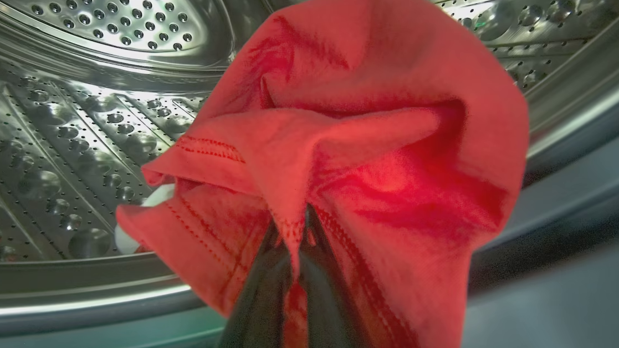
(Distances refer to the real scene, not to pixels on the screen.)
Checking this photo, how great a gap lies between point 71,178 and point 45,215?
0.125 feet

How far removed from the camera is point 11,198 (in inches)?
7.29

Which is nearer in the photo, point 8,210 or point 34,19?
point 8,210

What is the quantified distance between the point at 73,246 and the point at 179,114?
0.542 feet

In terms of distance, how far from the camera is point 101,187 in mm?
222

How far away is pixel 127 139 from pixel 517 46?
379 millimetres

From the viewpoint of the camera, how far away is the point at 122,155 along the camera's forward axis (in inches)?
9.72

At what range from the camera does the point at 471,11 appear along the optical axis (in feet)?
0.920

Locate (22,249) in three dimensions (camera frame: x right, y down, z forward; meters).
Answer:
(-0.195, 0.051, 0.168)

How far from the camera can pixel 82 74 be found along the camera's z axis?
280mm

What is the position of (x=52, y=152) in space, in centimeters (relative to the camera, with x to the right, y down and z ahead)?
(-22.2, -1.9, 22.2)

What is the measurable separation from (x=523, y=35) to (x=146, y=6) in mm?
368

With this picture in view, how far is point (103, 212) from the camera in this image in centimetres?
21.1

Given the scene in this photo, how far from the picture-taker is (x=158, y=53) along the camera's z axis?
0.306m

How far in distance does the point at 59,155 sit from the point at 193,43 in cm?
18.1

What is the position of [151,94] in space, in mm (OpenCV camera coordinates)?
(-179, -90, 303)

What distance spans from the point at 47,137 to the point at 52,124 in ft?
0.051

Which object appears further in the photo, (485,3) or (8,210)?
(485,3)

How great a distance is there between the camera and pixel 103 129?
25.7 cm

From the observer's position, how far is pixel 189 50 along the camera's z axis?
0.313 m
